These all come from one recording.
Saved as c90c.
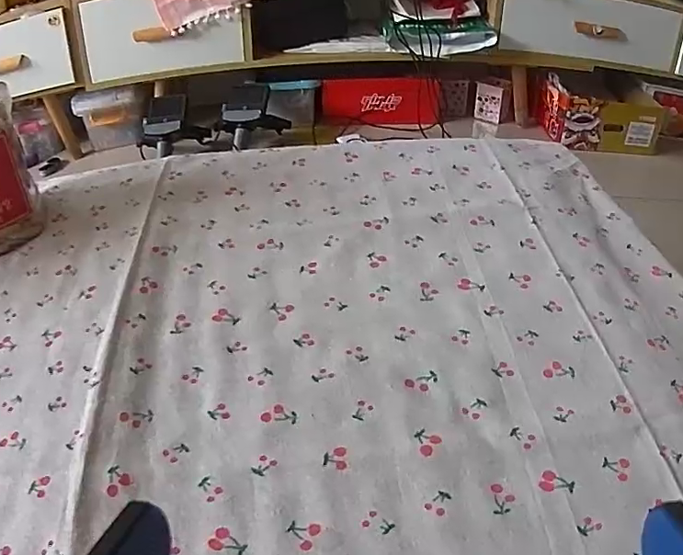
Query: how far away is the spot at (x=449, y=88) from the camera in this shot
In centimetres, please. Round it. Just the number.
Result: 133
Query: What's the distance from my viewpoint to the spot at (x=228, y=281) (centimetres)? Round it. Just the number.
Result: 38
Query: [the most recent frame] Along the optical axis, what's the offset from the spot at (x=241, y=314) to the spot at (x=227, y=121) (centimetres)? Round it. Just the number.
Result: 81
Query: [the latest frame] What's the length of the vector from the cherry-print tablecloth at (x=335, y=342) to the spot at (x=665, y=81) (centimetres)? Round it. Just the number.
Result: 139
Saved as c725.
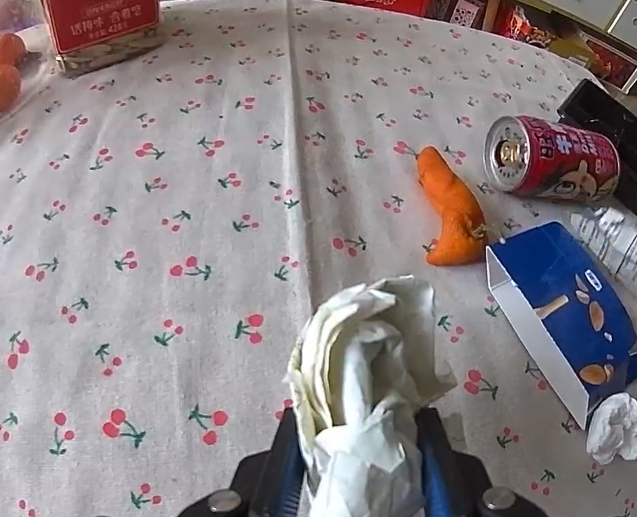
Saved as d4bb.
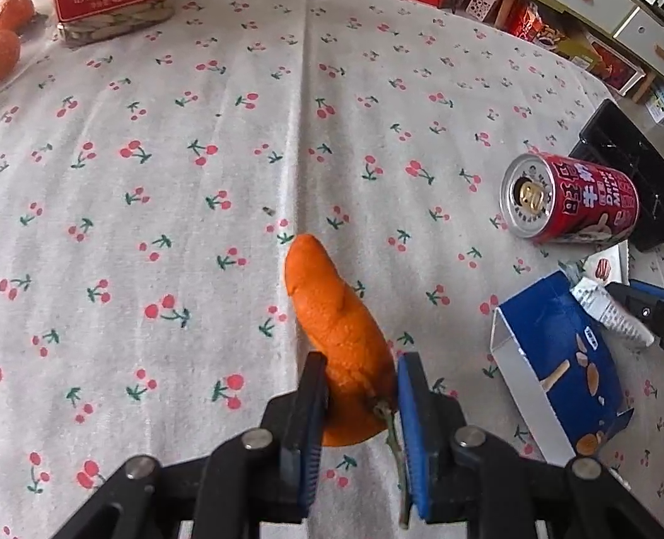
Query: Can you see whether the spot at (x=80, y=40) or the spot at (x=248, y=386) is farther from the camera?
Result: spot at (x=80, y=40)
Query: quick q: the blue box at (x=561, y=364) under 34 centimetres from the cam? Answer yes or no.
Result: Yes.
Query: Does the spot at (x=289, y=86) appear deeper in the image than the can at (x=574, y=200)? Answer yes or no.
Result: Yes.
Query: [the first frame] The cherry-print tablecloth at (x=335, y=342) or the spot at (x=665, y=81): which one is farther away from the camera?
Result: spot at (x=665, y=81)
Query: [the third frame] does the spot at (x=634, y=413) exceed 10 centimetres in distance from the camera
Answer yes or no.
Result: Yes.
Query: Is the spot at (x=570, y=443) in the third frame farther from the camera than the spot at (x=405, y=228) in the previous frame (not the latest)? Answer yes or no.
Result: No.
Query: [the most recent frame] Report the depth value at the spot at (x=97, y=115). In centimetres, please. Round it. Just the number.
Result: 18
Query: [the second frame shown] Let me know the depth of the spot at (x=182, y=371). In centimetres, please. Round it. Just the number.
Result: 16
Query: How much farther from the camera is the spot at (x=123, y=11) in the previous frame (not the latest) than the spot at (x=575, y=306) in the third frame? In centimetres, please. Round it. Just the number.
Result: 7
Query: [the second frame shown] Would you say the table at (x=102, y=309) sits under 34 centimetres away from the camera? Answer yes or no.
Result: Yes.
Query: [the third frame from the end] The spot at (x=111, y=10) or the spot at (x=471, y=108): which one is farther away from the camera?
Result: spot at (x=471, y=108)
